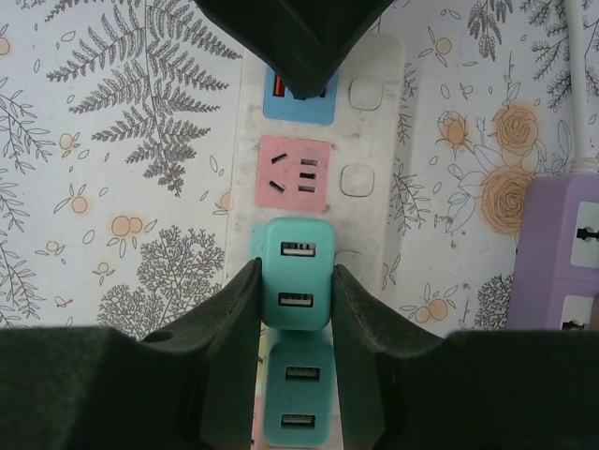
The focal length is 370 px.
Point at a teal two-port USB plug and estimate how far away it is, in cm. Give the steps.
Pixel: (298, 267)
Endpoints: (292, 218), (292, 330)
Apparent size = 330 - 218 = 112 px
Actual size ≈ 3.9 cm
Distance from the camera = focal length * actual size / apparent size = 370 * 3.9 / 112 = 12.9 cm
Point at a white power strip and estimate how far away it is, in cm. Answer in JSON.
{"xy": [374, 141], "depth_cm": 17.8}
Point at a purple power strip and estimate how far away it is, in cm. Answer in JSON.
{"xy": [562, 253], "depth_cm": 19.0}
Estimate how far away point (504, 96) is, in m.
0.214
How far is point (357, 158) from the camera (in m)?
0.177
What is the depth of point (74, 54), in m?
0.192
